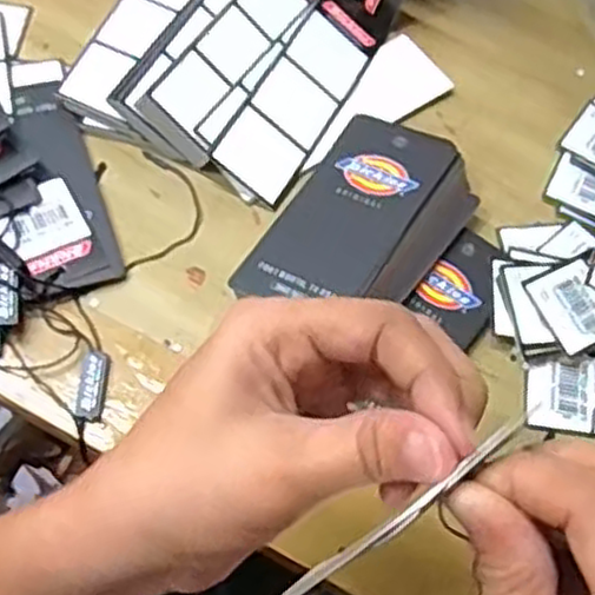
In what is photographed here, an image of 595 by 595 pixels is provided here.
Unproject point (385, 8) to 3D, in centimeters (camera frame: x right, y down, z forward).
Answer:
(4.4, -14.3, 42.8)

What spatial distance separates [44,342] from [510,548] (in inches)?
8.60

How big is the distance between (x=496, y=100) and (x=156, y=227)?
180 mm

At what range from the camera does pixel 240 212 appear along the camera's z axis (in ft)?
1.244

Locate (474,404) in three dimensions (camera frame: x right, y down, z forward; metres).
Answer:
(0.045, 0.027, 0.212)

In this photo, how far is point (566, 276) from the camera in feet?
1.177

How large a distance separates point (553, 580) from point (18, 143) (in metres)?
0.285

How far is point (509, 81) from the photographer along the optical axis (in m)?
0.426

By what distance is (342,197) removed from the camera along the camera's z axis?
1.188 feet

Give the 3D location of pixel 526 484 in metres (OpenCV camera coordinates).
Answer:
(0.051, 0.042, 0.186)

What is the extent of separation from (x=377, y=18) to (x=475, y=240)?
0.445 ft

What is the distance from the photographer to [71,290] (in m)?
0.350

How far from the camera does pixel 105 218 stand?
368 mm

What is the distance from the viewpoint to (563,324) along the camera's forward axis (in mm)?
349

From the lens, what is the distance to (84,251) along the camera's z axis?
35.7 centimetres

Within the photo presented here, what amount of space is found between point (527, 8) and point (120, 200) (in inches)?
9.35

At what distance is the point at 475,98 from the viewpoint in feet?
1.373

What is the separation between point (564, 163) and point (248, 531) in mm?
269
